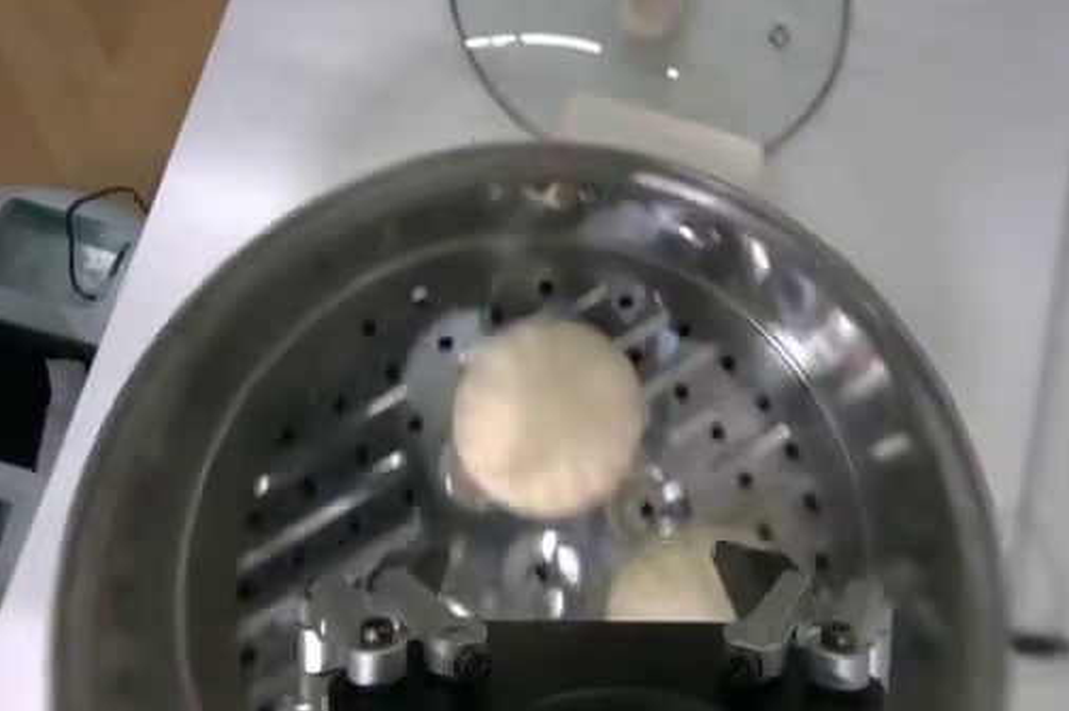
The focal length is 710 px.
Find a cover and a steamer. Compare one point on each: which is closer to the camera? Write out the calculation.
Cover: at (650, 50), depth ≈ 48.9 cm
Steamer: at (182, 445), depth ≈ 25.3 cm
Comparison: 25.3 < 48.9
Answer: steamer
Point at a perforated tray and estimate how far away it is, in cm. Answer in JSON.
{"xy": [341, 518], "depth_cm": 28.3}
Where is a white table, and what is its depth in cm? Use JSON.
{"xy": [320, 92], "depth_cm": 47.6}
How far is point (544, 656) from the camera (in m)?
0.155
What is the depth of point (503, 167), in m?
0.240
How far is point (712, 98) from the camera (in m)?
0.487
